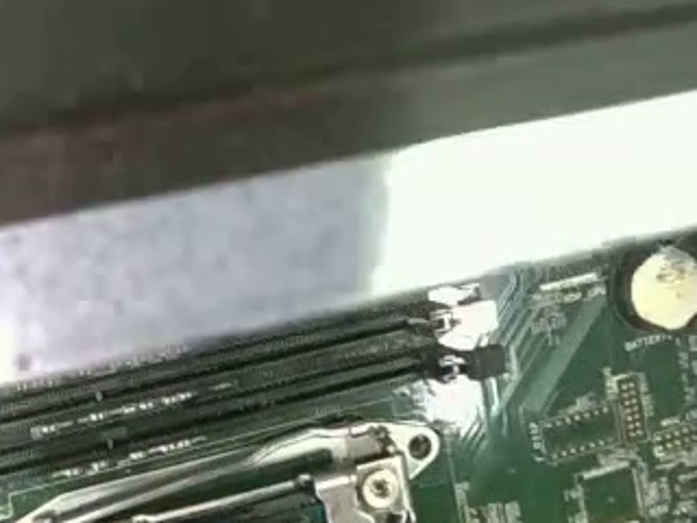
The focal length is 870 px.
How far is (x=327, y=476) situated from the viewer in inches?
7.49

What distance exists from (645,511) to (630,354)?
4.0 centimetres

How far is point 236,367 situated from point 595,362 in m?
0.089

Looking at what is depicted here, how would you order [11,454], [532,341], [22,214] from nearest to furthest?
[22,214]
[11,454]
[532,341]

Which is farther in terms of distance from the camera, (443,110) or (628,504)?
(628,504)

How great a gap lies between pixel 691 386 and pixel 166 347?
0.210 meters

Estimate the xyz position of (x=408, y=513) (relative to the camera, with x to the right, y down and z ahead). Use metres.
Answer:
(0.013, 0.057, 0.197)

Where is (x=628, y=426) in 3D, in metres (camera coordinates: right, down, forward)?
(0.069, 0.041, 0.218)

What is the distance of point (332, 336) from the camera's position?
0.628 ft

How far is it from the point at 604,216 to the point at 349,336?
0.154 meters

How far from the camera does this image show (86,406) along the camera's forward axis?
0.179 metres

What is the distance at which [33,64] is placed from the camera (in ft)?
0.112

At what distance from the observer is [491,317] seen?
186 mm

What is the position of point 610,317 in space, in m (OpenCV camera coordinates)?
(0.064, 0.014, 0.216)

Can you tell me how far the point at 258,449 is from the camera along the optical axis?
0.190m

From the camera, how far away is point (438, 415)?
0.204m

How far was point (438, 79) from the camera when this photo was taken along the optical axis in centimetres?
3.9

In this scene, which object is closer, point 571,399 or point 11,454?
point 11,454

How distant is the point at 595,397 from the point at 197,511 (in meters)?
0.100

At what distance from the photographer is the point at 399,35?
39 millimetres

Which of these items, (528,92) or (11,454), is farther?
(11,454)

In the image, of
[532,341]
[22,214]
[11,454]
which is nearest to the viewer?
[22,214]
